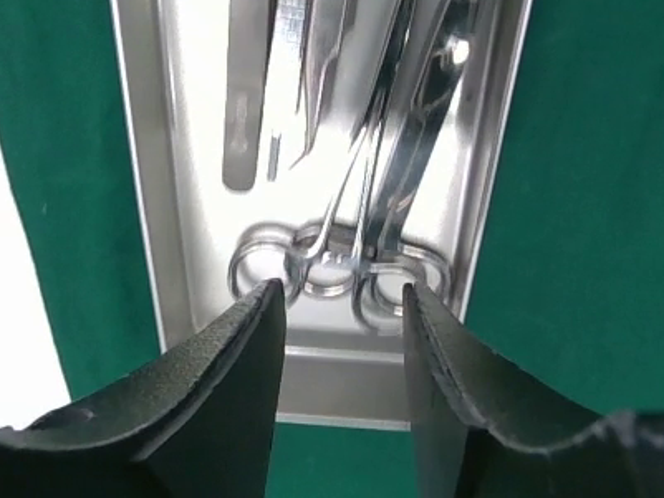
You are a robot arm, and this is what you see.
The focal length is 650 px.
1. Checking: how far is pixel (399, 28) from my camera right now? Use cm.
16.4cm.
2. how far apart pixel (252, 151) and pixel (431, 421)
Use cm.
11.5cm.
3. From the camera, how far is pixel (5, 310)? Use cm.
23.4cm.
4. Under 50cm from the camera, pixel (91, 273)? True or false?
True.
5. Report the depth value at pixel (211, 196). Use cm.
19.8cm.
